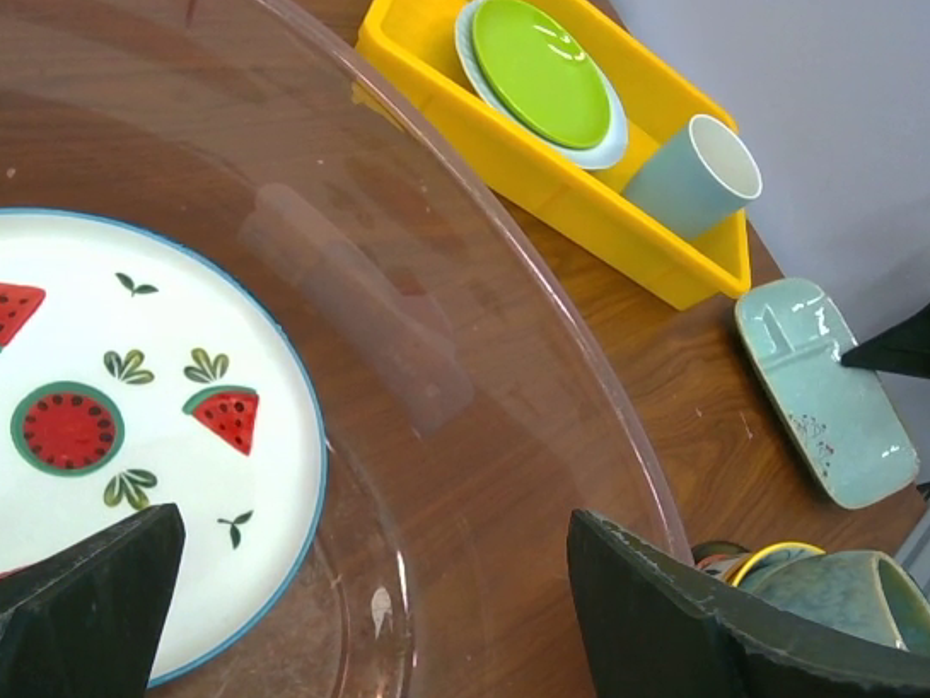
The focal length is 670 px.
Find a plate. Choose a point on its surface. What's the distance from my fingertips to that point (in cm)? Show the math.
Where the fingertips would meet: at (371, 523), depth ≈ 14.8 cm
Plate: at (835, 408), depth ≈ 63.1 cm
Ahead = object depth - fingertip depth = 63.1 - 14.8 = 48.3 cm
Right of the fingertips ≈ 41.7 cm
Down from the fingertips ≈ -2.9 cm
Straight-line distance = √(ahead² + right² + down²) = √(48.3² + 41.7² + (-2.9)²) = 63.9 cm
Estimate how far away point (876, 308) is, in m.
0.729
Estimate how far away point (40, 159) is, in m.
0.355
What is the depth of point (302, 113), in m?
0.279
